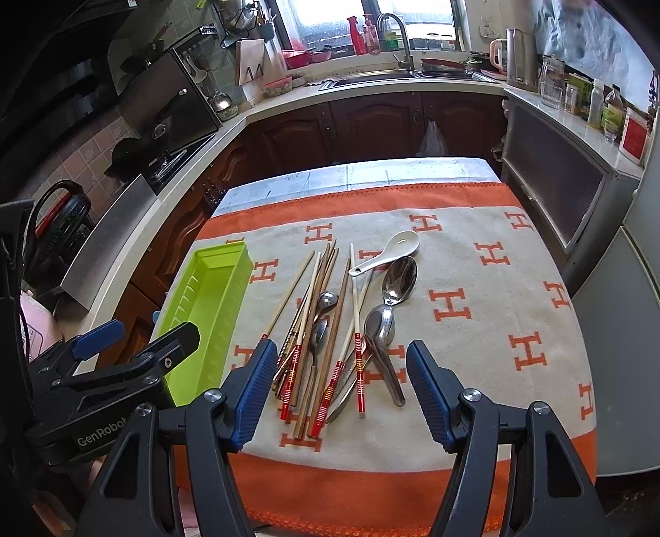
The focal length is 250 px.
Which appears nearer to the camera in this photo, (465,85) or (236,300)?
(236,300)

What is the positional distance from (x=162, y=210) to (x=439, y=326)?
63.3 cm

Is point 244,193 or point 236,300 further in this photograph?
point 244,193

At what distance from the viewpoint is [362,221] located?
0.415m

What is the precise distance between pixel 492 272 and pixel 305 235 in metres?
0.301

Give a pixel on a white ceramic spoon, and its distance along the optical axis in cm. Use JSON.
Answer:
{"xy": [388, 251], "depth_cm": 35.3}

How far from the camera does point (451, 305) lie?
293mm

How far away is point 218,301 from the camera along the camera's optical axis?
0.376 metres

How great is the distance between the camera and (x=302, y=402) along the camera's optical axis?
0.262 m

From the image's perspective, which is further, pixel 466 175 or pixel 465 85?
pixel 465 85

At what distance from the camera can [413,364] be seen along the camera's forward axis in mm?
109

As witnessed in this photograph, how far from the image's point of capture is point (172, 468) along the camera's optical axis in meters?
0.057

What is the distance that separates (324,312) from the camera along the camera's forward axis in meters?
0.325

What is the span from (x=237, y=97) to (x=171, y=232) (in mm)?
840

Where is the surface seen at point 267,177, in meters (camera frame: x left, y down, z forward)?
(0.346, -0.501, 1.076)

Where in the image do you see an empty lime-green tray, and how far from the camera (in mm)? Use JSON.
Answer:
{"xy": [206, 297], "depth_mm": 388}

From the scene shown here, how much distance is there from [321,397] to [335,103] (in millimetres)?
993

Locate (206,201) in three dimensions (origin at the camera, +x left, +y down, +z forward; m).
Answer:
(0.423, -0.256, 0.677)

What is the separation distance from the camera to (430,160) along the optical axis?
507 millimetres
